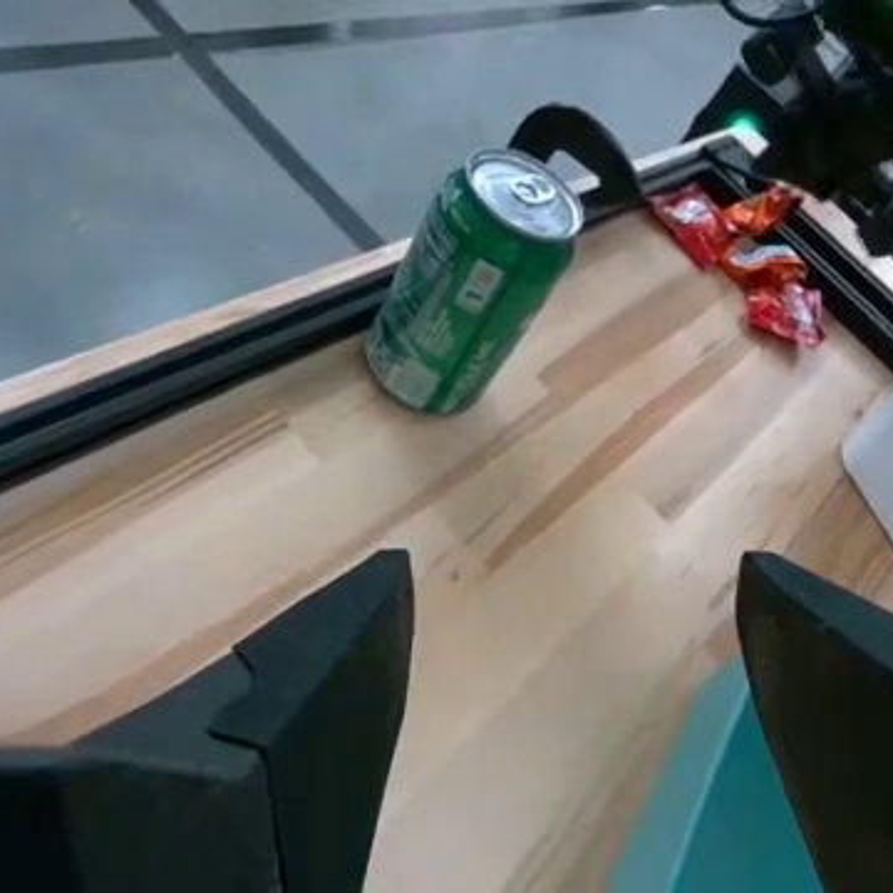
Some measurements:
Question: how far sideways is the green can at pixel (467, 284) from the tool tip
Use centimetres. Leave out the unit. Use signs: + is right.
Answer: -2.9

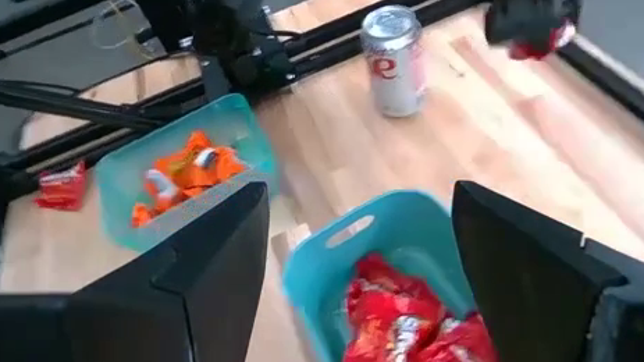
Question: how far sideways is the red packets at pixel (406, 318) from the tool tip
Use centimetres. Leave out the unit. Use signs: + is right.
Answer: +5.2

